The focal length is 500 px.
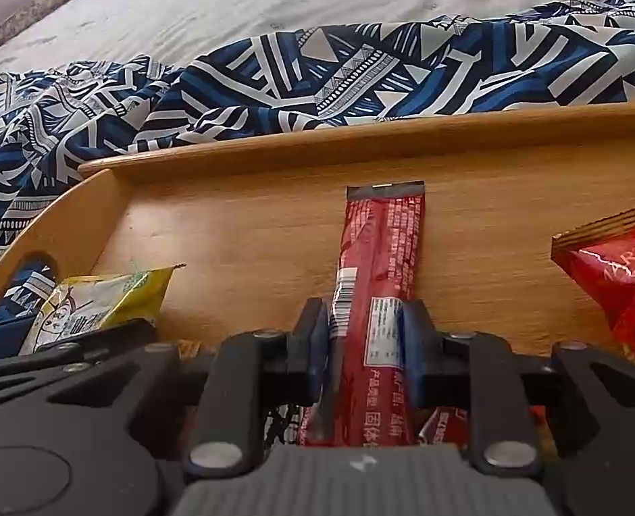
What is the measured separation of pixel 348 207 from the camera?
224mm

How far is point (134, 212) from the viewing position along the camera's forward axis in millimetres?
271

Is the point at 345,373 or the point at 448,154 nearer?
the point at 345,373

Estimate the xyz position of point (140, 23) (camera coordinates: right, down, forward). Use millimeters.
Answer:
(-251, -312, 609)

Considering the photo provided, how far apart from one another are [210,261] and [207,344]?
0.150 feet

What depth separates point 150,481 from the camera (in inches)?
2.15

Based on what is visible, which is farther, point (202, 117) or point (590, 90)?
point (202, 117)

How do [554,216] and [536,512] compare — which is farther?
[554,216]

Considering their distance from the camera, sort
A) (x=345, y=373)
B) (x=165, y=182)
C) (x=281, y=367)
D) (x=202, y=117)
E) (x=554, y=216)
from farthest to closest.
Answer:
(x=202, y=117)
(x=165, y=182)
(x=554, y=216)
(x=345, y=373)
(x=281, y=367)

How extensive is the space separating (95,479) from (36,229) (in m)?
0.22

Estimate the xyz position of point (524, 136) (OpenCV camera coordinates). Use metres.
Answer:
(0.099, -0.057, 0.223)

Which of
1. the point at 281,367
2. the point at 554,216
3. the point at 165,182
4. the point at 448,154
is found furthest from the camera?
the point at 165,182

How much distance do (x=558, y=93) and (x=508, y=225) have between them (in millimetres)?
109

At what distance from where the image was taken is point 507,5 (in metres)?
0.37

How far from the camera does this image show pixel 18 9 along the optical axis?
3.179ft

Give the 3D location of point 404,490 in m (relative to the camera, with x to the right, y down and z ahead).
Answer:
(0.009, 0.027, 0.054)

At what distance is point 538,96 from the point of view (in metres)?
0.25

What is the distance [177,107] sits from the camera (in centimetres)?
33.5

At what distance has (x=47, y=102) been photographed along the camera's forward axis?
1.362 ft

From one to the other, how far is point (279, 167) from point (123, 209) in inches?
3.77

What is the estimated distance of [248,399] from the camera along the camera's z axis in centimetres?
7.5

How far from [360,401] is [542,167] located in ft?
0.47

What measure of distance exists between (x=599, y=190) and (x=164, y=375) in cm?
19.5
